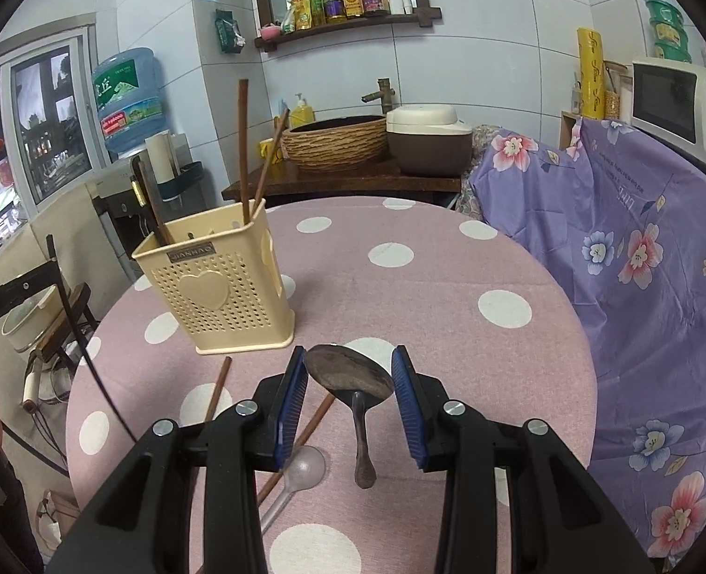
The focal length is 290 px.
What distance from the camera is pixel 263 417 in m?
0.07

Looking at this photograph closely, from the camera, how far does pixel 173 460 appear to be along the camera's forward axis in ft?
0.17

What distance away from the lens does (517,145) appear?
585mm

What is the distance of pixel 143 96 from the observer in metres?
0.62

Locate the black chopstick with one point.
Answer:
(70, 307)

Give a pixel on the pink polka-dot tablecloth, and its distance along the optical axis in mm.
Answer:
(396, 269), 409 mm

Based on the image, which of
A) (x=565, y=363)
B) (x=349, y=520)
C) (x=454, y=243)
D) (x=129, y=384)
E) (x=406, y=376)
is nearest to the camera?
(x=406, y=376)

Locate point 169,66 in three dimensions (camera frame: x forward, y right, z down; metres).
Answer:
(0.654, -0.680, -0.810)

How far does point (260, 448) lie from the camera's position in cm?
6.3

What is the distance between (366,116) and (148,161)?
31.29 inches

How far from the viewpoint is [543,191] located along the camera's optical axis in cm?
58.3

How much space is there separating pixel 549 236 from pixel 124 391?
90.7cm

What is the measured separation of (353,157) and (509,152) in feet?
1.47

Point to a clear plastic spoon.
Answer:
(303,468)

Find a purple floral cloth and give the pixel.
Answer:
[629, 241]

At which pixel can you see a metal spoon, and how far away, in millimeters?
(349, 377), 123 millimeters

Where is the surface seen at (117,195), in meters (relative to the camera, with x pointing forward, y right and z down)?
(0.732, -0.849, -0.325)

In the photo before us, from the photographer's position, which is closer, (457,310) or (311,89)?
(457,310)

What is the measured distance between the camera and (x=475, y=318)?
0.32 metres

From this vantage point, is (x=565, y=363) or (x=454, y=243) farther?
(x=454, y=243)

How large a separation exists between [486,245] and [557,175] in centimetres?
42.4

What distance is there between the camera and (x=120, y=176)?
674 millimetres

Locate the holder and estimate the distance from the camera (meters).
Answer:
(219,288), 0.258 meters
